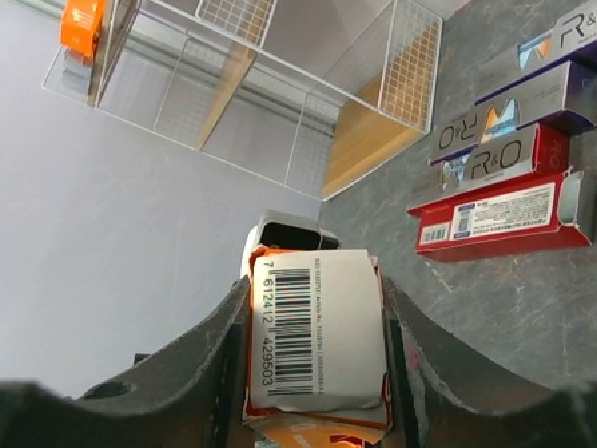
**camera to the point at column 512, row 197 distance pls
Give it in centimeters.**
43.7 cm

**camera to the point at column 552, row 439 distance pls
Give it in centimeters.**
4.0 cm

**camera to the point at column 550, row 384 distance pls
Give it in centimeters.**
38.8 cm

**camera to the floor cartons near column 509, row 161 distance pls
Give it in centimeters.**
44.9 cm

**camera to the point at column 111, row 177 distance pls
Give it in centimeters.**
88.6 cm

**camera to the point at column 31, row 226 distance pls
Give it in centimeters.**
82.7 cm

